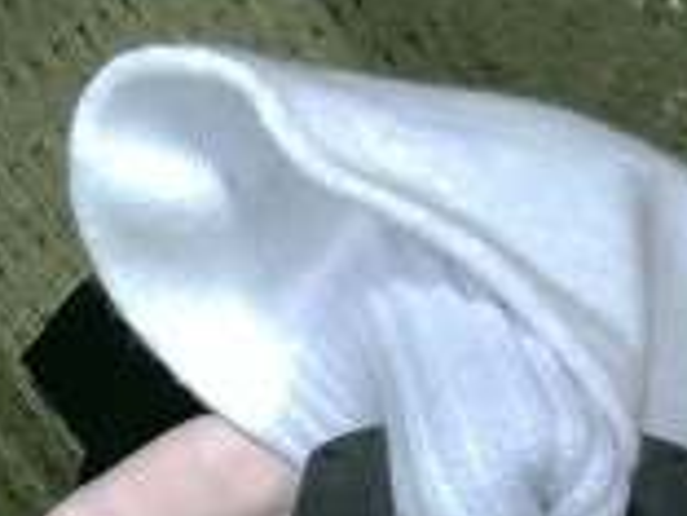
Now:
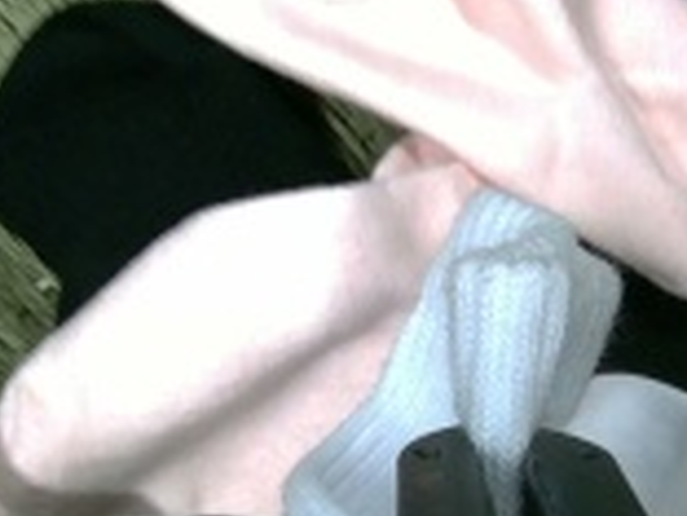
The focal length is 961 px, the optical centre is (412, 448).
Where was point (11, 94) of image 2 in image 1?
[68, 315]
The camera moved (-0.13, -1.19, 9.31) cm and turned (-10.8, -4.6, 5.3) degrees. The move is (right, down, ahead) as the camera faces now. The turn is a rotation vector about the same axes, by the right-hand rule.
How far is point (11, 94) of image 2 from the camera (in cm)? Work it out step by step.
Same point in image 1: (68, 315)
Lens distortion: small
With the camera's turn undone = (68, 315) rotated by (10.8, 4.6, -5.3) degrees = (121, 159)
Shift in x = 121 - 11 = 110 px
Pixels from centre = 121 - 412 = -291 px
Depth = (focal length × move right - pixels from centre × move ahead) / shift = (961 × (-0.13) - (-291) × 9.31) / 110 = (-124.93 - (-2709.21)) / 110 = 2584.28 / 110 = 23.5 cm
